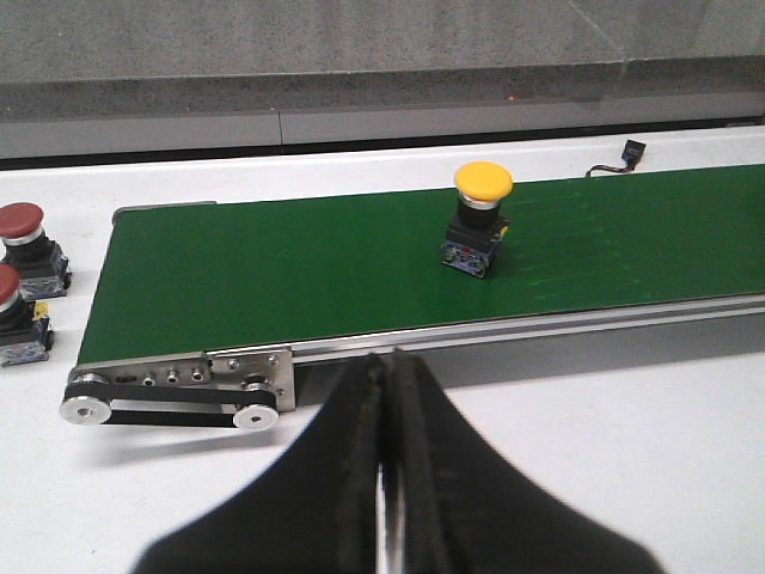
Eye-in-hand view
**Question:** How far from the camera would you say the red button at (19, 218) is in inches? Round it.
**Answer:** Looks like 17 inches.

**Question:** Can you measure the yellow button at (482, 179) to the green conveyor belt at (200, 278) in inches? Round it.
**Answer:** Roughly 8 inches in a straight line.

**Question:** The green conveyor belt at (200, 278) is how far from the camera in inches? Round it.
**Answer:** Estimated at 16 inches.

